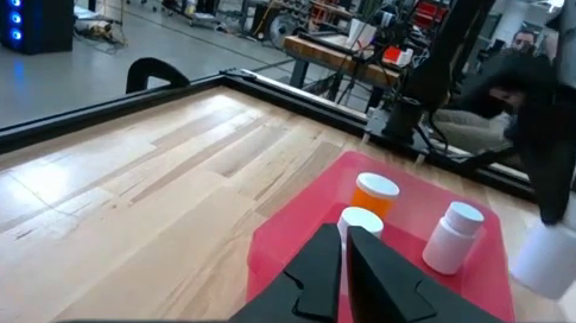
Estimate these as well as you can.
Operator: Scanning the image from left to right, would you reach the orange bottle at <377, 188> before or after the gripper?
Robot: after
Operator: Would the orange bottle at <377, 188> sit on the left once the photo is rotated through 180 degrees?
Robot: yes
